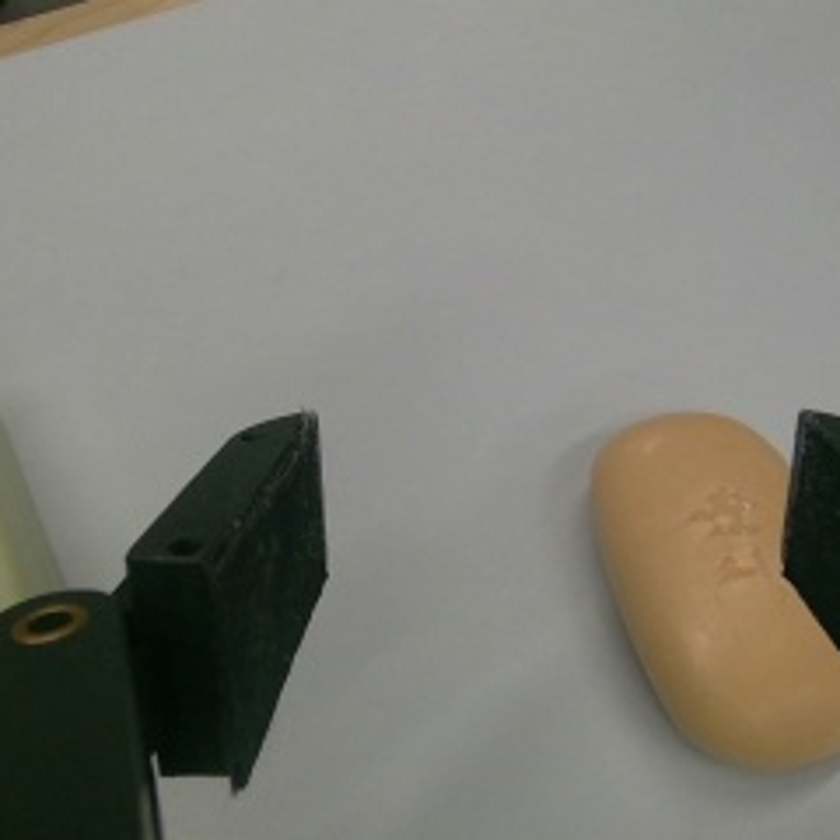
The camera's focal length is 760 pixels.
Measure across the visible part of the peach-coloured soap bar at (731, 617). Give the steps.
Actual span ≈ 8.8 cm
Opposite edges: (659, 416), (786, 768)
Span in the image = √((786 - 659)² + (768 - 416)²) = 374 px
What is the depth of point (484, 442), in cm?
22.4
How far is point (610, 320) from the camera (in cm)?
25.3
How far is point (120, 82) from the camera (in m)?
0.330
